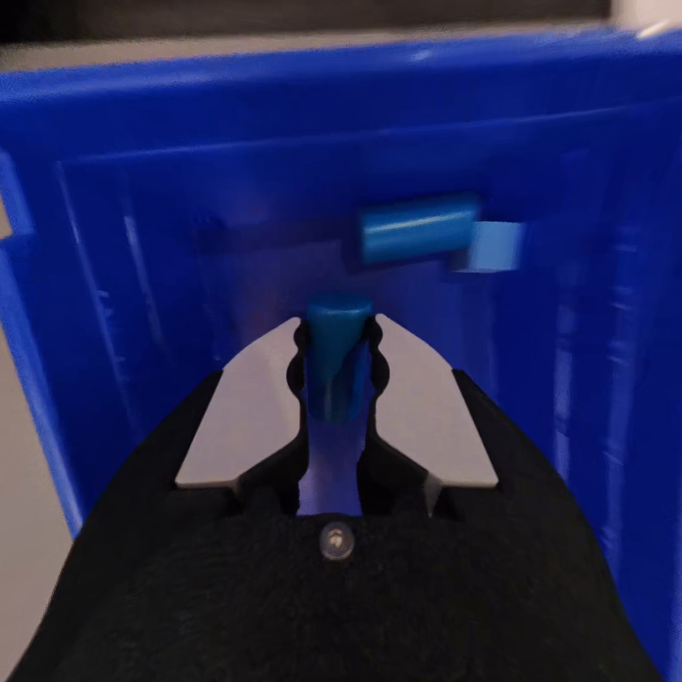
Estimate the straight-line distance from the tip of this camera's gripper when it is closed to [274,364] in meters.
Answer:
0.06

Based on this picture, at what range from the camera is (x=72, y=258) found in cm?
9.0

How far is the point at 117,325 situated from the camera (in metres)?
0.10

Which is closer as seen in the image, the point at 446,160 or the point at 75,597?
the point at 75,597

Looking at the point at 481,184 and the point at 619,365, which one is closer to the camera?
the point at 619,365

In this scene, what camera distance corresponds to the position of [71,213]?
0.09m

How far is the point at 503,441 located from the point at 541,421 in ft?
0.41

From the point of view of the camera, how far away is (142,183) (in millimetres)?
108

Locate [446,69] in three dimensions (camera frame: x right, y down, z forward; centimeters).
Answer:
(2.7, -7.0, 7.4)

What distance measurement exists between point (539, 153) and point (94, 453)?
20.5cm

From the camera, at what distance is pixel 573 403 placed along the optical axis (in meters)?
0.15

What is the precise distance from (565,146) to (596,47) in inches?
2.21

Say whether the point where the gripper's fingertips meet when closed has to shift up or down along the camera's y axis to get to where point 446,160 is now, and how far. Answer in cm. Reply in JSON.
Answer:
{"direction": "up", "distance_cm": 6.7}

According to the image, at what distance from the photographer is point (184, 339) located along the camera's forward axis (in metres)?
0.14

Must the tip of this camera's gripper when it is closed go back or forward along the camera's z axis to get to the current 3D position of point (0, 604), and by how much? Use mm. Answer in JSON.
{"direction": "forward", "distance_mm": 49}

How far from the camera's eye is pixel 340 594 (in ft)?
0.14

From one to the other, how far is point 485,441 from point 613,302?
0.10 m

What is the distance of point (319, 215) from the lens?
0.17 m

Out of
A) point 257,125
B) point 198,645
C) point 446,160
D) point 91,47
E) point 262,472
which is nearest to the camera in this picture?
point 198,645

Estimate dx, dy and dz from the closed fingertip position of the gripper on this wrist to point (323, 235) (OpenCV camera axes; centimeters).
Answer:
(-1.0, -5.4, 2.9)

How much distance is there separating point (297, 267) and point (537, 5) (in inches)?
7.92

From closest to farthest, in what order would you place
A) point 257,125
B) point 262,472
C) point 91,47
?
point 262,472, point 257,125, point 91,47

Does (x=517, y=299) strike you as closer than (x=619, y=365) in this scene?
No

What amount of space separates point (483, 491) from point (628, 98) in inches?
5.24

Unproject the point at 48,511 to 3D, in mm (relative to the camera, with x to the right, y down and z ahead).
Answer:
(-190, 111, 186)

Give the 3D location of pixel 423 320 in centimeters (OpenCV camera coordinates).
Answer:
(5.4, -1.3, 18.8)

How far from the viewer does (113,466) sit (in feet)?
0.31
